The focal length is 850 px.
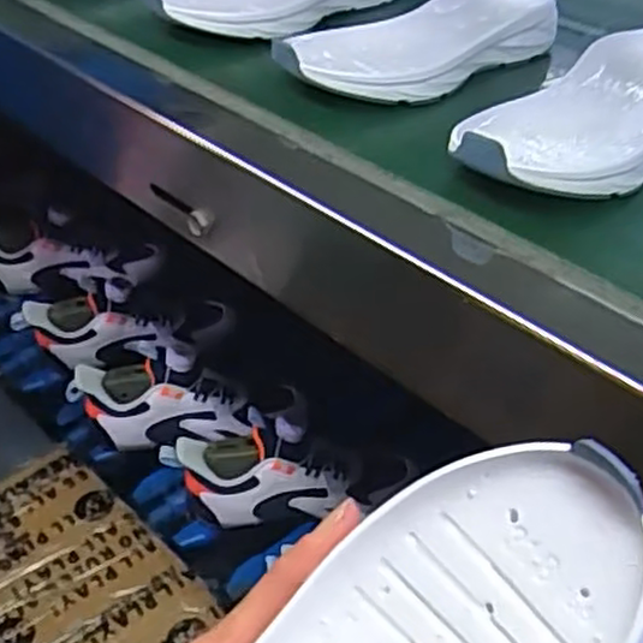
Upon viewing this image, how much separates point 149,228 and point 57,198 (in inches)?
4.26

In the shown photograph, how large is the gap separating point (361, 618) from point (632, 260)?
223 millimetres

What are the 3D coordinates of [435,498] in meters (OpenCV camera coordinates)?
(0.037, 0.057, 0.273)

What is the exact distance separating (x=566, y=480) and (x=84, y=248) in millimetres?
856

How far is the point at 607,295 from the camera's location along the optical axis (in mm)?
370

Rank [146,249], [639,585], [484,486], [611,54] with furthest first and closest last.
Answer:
[146,249] > [611,54] > [484,486] > [639,585]

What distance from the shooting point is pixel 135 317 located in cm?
90.6

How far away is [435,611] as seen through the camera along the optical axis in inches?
10.35

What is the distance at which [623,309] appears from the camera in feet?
1.19

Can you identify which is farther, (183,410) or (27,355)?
(27,355)

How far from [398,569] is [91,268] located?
0.83 meters

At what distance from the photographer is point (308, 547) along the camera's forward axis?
0.28 metres

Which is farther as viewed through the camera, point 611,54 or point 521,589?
point 611,54

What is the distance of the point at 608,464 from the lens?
24.1 centimetres

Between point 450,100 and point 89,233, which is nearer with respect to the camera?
point 450,100

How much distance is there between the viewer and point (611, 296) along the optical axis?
37.0cm

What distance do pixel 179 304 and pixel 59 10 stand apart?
14.27 inches

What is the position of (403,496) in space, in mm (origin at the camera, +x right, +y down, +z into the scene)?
(27, 57, 275)

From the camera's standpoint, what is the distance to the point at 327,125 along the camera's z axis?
20.78 inches

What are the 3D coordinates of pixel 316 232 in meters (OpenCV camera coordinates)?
(-0.004, -0.085, 0.813)

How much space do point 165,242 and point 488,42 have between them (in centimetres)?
57.4

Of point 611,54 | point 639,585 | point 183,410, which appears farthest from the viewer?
point 183,410

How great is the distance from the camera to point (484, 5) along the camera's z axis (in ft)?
1.96
